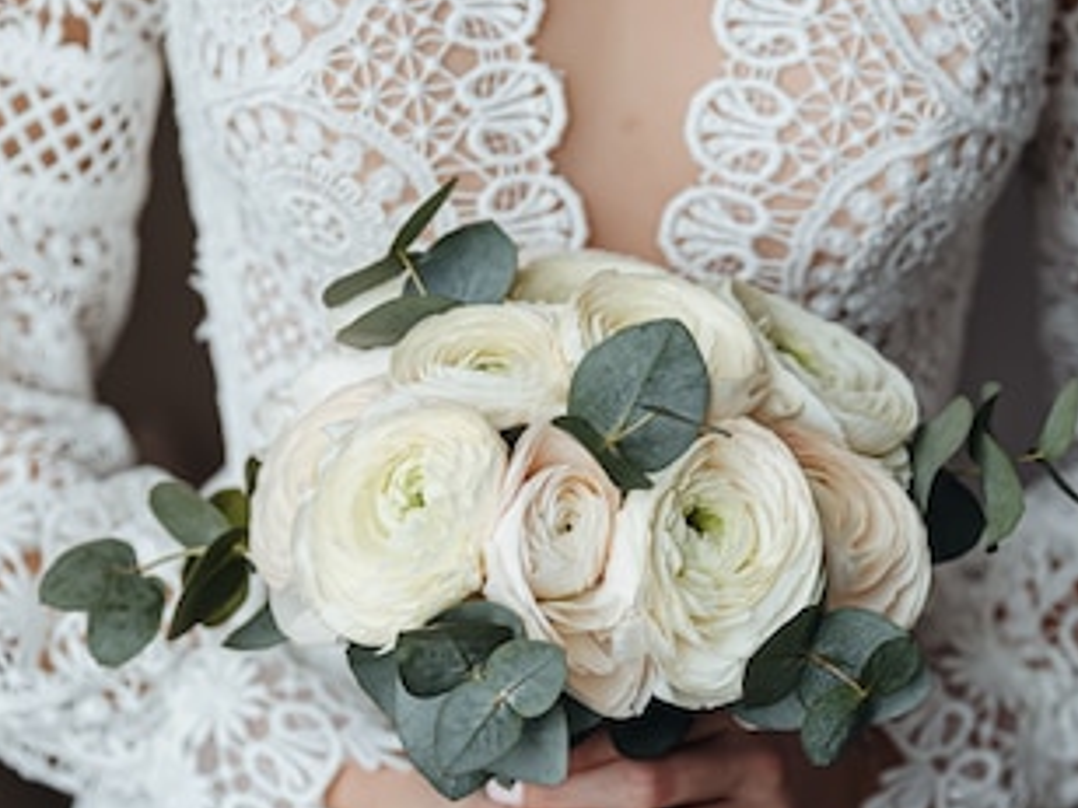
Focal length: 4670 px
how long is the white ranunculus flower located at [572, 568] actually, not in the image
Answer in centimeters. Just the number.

8.4

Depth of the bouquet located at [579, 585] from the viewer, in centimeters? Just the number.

130.4

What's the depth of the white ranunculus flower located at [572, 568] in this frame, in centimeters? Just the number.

130.3

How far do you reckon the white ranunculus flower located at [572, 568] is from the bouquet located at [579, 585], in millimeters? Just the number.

5

